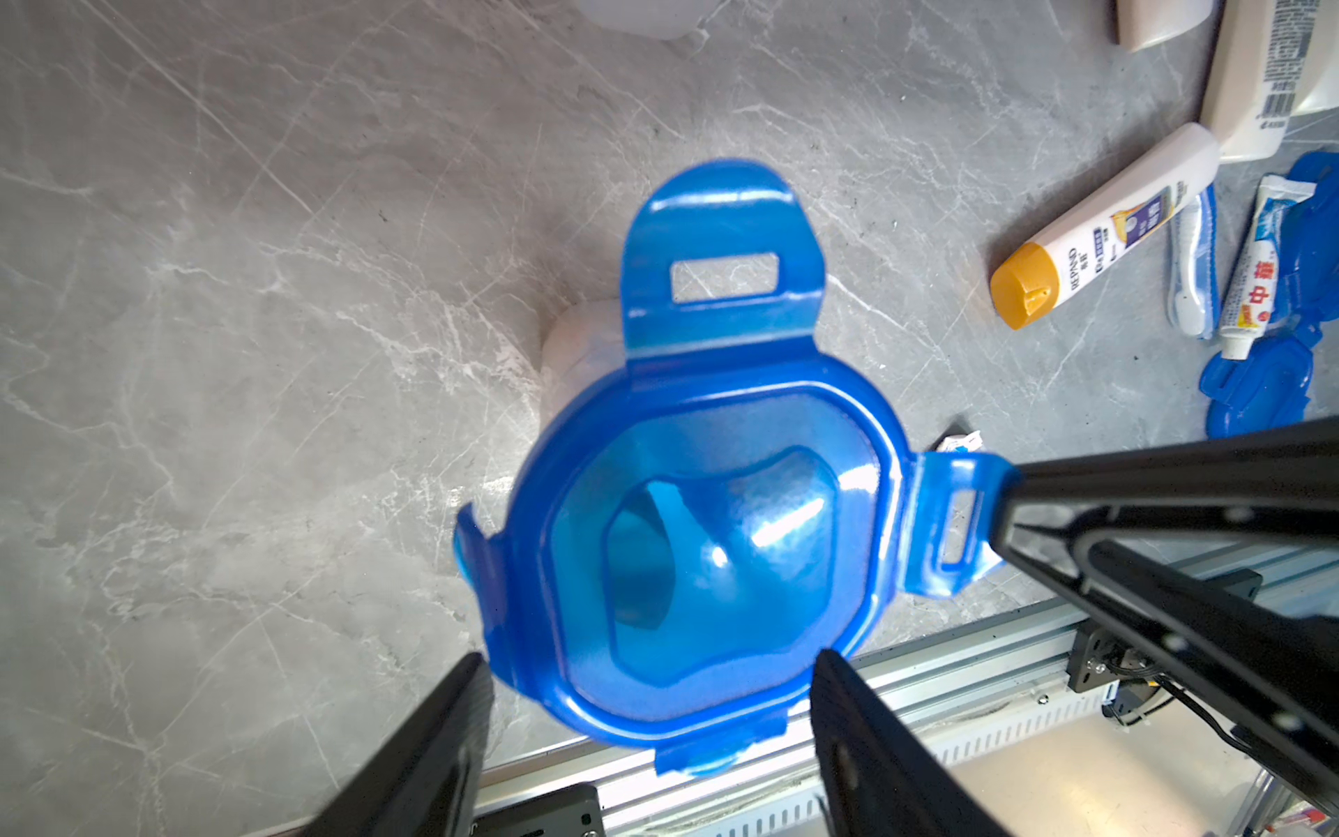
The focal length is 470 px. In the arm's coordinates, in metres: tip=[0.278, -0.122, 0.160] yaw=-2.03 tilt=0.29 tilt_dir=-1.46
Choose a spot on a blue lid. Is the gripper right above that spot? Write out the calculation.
Blue lid: pixel (713, 550)
Spot straight below the gripper: (655, 676)
Gap right in the image ≈ 0.010 m
Gap up in the image ≈ 0.028 m
Image right, in the arm's axes = (cos(yaw), sin(yaw)) = (cos(-2.03), sin(-2.03)) = (-0.443, -0.896)
Image up, in the arm's axes = (-sin(yaw), cos(yaw)) = (0.896, -0.443)
Move = gap right * image right + gap up * image up = 0.010 * (-0.443, -0.896) + 0.028 * (0.896, -0.443) = (0.021, -0.021) m
New position = tip + move = (0.278, -0.122) + (0.021, -0.021) = (0.299, -0.143) m
Distance to move = sqrt(0.021^2 + (-0.021)^2) = 0.030 m
Lined up (within 0.02 m)? 0.030 >= 0.02, so no
